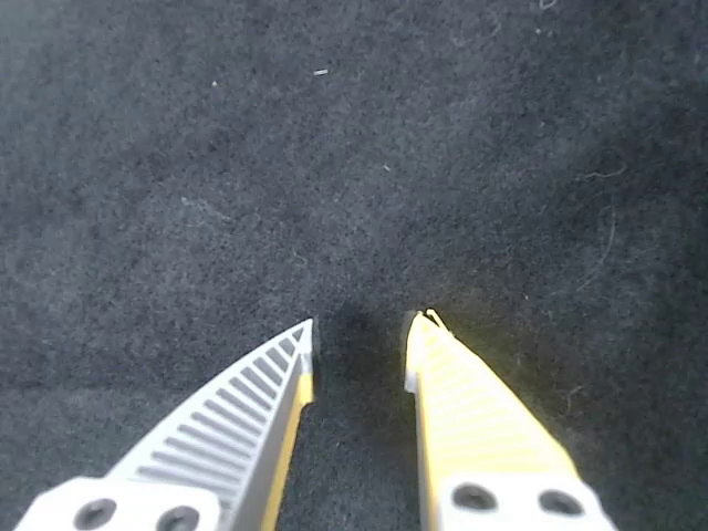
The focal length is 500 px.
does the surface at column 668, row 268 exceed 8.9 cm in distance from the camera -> yes
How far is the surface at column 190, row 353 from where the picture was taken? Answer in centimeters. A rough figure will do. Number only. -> 13
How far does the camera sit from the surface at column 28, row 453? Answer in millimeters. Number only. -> 138
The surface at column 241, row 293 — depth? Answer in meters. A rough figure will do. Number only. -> 0.13
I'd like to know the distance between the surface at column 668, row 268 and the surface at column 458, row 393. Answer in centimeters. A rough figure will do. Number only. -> 7
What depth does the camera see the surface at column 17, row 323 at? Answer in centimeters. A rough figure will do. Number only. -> 13
